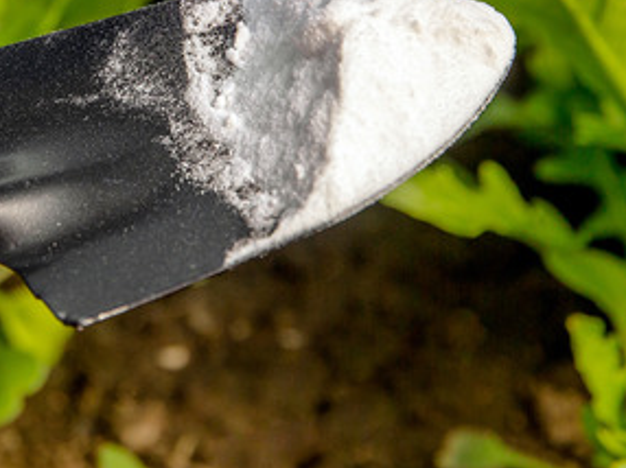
(1) The garden trowel located at x=51, y=169 — depth?
Solution: about 10.7 in
(2) The black trowel blade located at x=163, y=145 — depth?
Solution: about 10.7 in
(3) The baking soda pile located at x=316, y=95 — depth?
Solution: about 10.2 in
(4) How far are the baking soda pile located at x=316, y=95 and the garden trowel located at x=51, y=169 from each other?
Solution: about 1.7 in
